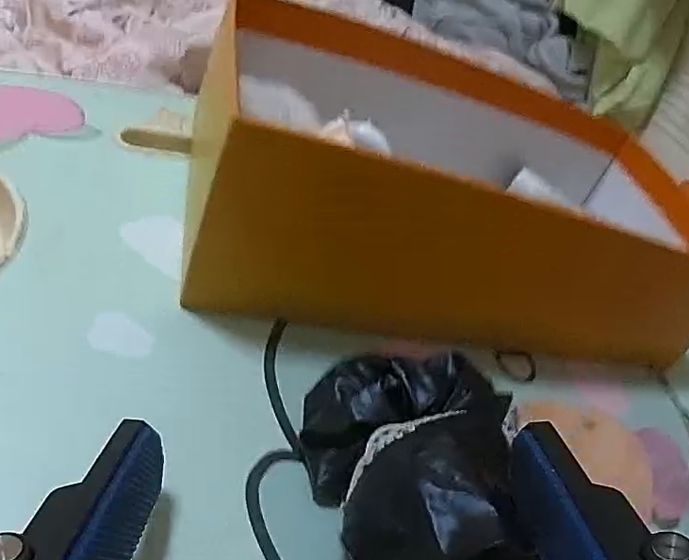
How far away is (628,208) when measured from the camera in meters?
0.309

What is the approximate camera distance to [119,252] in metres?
0.184

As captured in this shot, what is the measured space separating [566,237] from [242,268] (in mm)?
103

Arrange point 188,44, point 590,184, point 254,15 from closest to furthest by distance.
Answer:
point 254,15 < point 590,184 < point 188,44

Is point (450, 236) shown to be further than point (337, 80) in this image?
No

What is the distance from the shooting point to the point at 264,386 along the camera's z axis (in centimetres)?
16.8

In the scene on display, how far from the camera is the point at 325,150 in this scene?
0.464 feet

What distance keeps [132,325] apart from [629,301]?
18.4 centimetres

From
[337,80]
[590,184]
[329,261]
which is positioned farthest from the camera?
[590,184]

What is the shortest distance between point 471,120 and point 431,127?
0.022 m

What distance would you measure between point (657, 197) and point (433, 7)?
1.038m

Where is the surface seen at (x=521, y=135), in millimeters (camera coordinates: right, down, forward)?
(95, -78, 295)

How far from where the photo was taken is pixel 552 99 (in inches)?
11.27

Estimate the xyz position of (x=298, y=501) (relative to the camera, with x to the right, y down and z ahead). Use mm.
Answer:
(-12, 57, 143)

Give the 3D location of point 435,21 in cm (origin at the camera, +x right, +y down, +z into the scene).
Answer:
(20.3, -56.7, 117.3)

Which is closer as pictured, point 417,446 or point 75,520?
point 75,520

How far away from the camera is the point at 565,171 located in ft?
1.038

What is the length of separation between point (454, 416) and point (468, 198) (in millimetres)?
64

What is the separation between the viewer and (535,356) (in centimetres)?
22.9

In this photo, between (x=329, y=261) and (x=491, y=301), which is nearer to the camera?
(x=329, y=261)

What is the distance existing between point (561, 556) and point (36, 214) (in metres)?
0.187

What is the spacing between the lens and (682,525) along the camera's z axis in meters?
0.186

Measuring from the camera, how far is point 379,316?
194 mm
